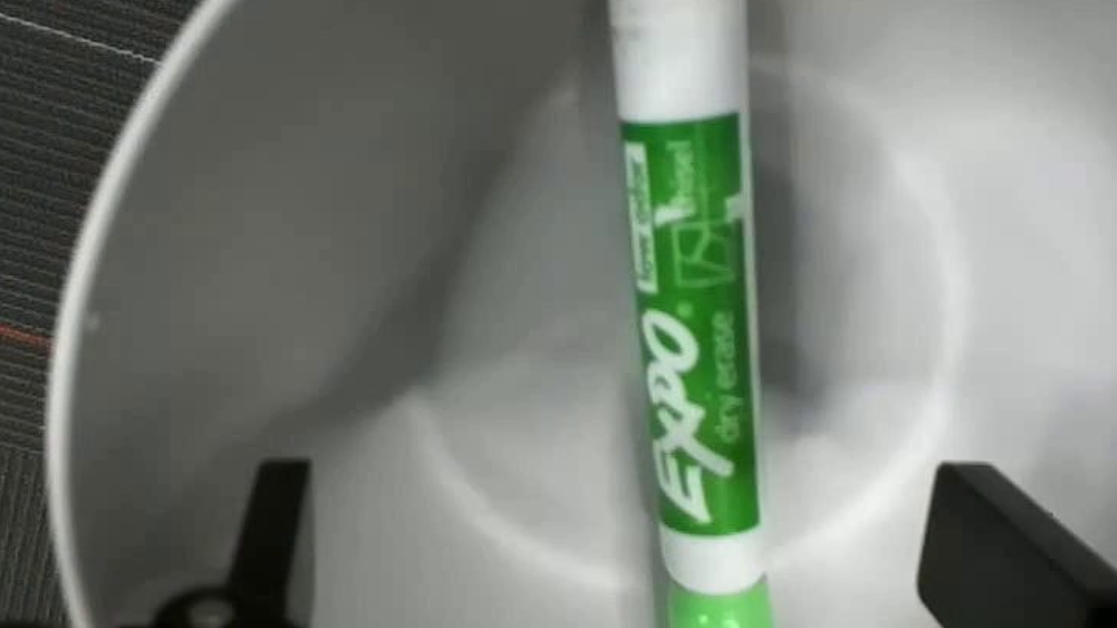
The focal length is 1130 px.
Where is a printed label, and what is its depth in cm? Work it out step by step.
Location: (689, 303)
Opposite edges: (681, 122), (716, 534)
Size in pixels = sqrt((716 - 681)**2 + (534 - 122)**2) = 413 px
Real size ~ 6.3 cm
Depth = focal length * real size / size in pixels = 1130 * 6.3 / 413 = 17.2 cm
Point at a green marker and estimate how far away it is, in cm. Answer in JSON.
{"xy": [710, 389], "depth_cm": 16.6}
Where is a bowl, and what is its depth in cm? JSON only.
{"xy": [256, 282], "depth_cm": 15.5}
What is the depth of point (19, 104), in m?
0.879
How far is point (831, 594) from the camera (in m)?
0.196
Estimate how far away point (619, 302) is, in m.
0.185
